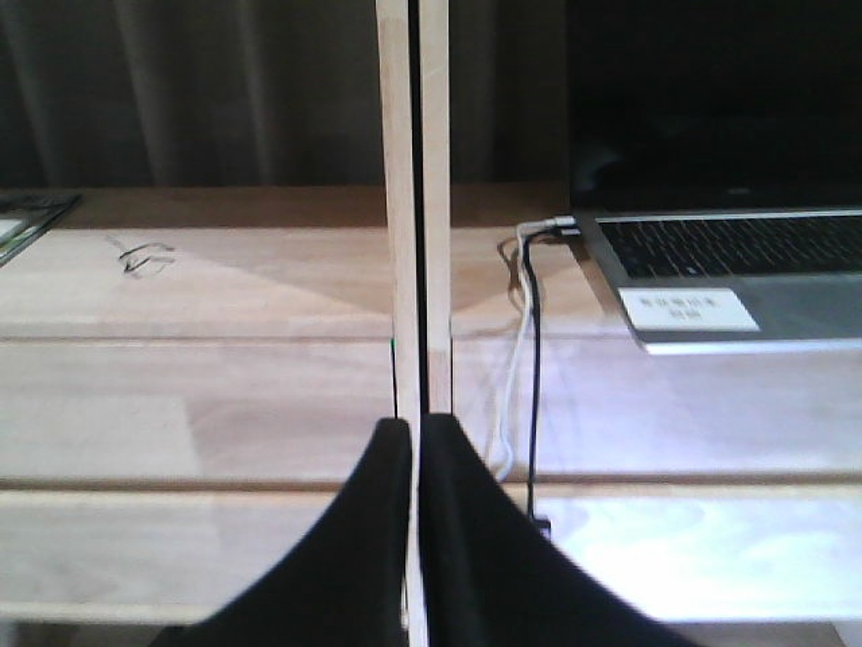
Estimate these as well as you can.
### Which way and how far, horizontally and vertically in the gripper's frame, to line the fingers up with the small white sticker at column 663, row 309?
Right: 17.9 cm; down: 11.1 cm.

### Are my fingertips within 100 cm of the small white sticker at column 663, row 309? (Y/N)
Y.

